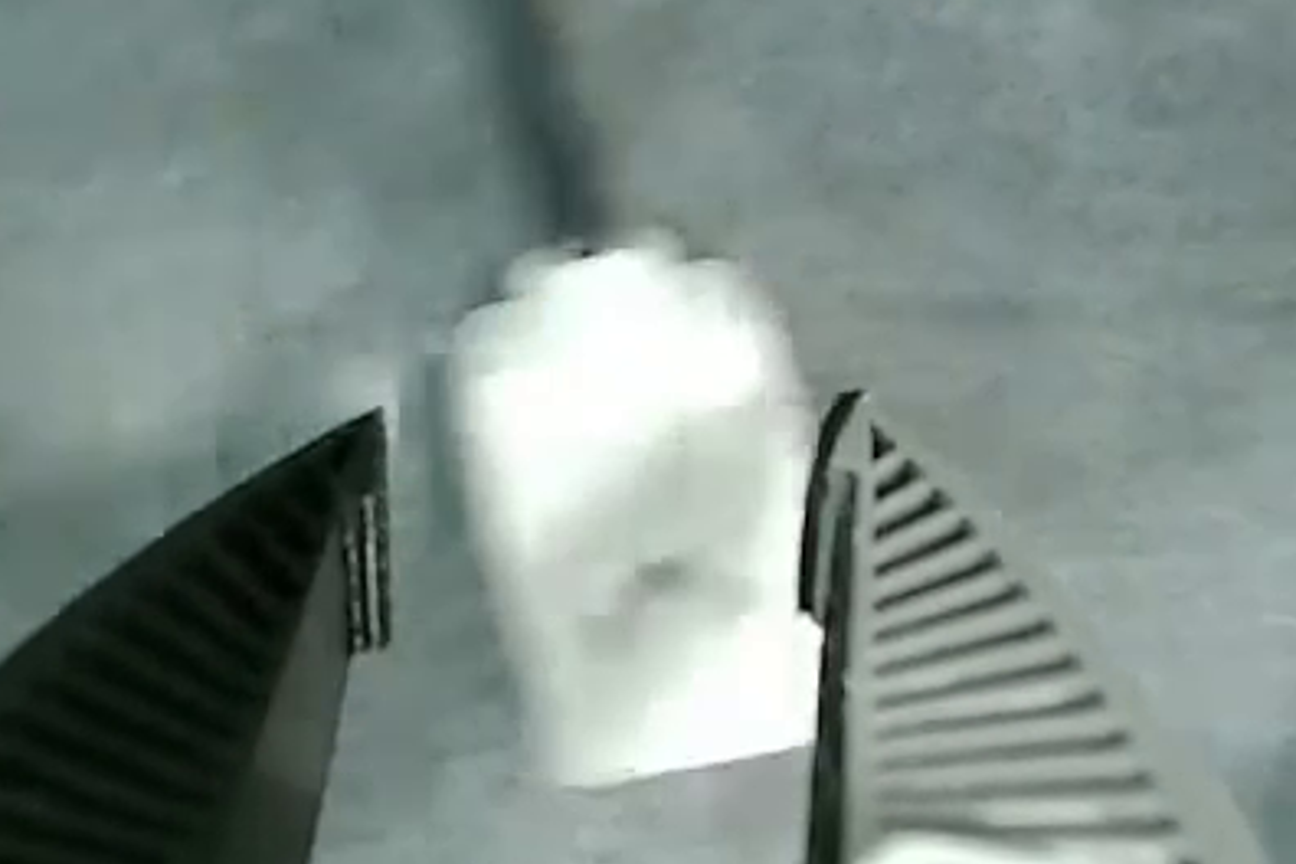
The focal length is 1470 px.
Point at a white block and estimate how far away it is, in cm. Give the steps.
Location: (626, 525)
Edges: (597, 248), (699, 769)
Size in the image = √((699 − 597)² + (769 − 248)²) = 531 px
True size ≈ 5.3 cm
Depth = focal length × true size ÷ size in the image = 1470 × 5.3 ÷ 531 = 14.7 cm
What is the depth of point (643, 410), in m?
0.13
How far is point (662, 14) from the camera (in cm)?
13.3
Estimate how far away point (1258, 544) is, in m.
0.16
